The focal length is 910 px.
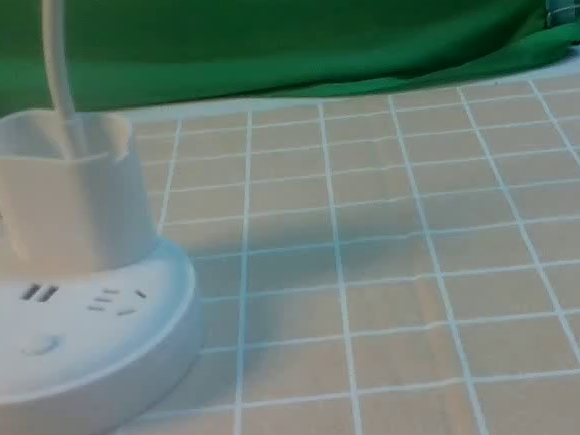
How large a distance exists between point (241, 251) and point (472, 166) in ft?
0.486

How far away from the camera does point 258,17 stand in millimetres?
616

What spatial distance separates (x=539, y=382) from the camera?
36.5 centimetres

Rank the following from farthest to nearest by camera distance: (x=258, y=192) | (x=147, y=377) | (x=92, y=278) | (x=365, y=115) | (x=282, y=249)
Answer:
(x=365, y=115)
(x=258, y=192)
(x=282, y=249)
(x=92, y=278)
(x=147, y=377)

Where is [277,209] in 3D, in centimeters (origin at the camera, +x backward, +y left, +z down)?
(-50.3, 0.7, -0.4)

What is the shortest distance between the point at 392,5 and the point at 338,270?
240 millimetres

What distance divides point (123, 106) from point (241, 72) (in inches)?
3.31

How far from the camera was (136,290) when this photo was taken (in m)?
0.396

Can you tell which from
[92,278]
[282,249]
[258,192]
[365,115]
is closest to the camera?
[92,278]

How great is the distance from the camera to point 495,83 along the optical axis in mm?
614

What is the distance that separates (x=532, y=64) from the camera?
625 mm

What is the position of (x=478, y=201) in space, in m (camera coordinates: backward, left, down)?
(-0.488, -0.102, -0.009)

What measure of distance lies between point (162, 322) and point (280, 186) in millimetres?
164

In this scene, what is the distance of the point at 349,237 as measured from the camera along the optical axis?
1.550 ft

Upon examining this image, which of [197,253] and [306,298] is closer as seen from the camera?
[306,298]

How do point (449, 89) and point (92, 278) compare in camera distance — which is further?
point (449, 89)

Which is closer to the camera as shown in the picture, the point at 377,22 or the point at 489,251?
the point at 489,251

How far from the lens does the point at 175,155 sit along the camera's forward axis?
572 millimetres

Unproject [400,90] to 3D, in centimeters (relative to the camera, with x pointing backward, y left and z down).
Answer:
(-61.9, -7.5, -8.6)

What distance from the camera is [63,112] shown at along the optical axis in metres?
0.408

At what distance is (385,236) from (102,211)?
148 millimetres

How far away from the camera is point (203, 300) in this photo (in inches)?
17.23

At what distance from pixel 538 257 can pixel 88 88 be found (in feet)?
1.100
